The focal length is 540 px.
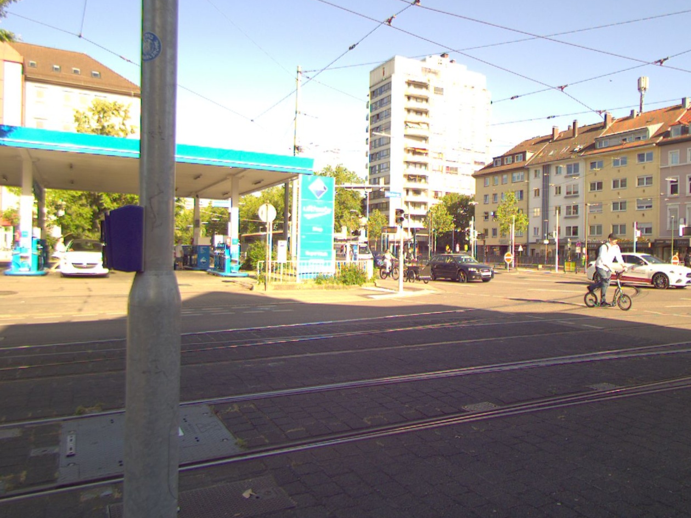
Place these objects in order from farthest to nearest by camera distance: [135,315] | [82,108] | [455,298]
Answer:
[82,108], [455,298], [135,315]

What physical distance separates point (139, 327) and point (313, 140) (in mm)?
22723

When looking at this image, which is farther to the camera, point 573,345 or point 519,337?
point 519,337

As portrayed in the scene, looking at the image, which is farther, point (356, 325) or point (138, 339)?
point (356, 325)

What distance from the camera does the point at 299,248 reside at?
19890 mm

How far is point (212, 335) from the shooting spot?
8.26m

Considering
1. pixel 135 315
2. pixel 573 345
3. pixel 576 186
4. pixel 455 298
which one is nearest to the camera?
pixel 573 345

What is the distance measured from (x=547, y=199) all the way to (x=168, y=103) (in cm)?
8003

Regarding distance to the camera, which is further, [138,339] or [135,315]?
[135,315]

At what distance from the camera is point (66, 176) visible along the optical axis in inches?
1189

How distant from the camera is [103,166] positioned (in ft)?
85.0

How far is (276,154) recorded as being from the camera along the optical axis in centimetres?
2365

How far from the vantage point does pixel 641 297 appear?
1499 centimetres

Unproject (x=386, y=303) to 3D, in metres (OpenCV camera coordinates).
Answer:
(1.07, 1.08, 13.72)

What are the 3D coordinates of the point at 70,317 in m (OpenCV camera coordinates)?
(-5.39, 1.10, 11.16)

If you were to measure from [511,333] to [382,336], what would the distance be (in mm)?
2128

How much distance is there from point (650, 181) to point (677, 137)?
5627mm

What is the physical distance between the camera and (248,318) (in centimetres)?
1035

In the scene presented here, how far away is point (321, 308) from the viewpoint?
483 inches

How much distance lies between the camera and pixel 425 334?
8348 mm

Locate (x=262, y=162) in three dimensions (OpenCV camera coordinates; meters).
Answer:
(-3.51, -3.99, 23.40)

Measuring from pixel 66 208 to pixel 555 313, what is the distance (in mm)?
44625

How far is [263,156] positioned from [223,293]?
29.3ft
